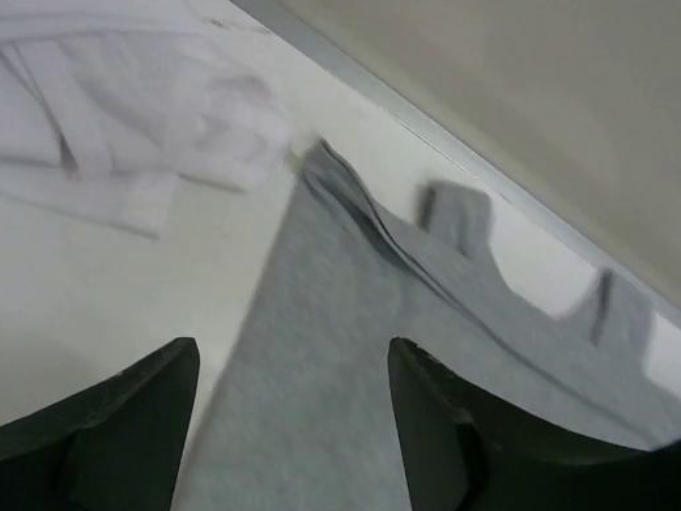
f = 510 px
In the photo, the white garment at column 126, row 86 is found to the left of the gripper.
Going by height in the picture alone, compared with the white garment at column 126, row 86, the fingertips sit lower.
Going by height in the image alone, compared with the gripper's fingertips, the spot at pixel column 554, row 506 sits lower.
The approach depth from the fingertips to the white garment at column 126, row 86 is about 14 cm.
